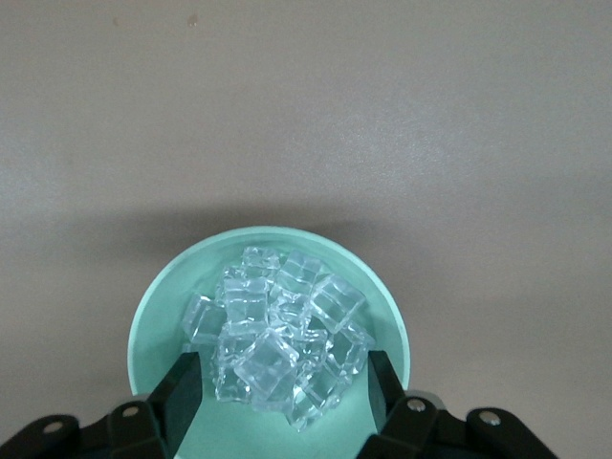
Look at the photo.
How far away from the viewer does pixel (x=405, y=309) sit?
~22.5 cm
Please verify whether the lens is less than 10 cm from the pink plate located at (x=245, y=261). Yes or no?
can't see any pink plate
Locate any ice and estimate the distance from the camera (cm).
(x=277, y=339), 20.4 cm
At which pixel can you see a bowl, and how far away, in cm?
(x=159, y=320), 18.8 cm
